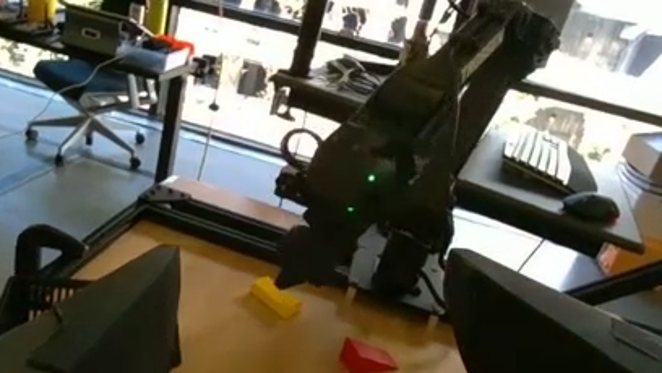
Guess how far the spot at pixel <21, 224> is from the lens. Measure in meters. Looks like 2.178 m.
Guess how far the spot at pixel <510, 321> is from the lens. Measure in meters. Looks like 0.085 m.
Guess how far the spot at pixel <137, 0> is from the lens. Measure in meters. Looks like 2.498 m.
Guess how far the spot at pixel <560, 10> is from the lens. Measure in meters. Looks like 1.287 m.
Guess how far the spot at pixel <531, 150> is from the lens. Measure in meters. Looks like 1.321 m.
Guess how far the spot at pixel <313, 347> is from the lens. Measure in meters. Looks like 0.592 m.
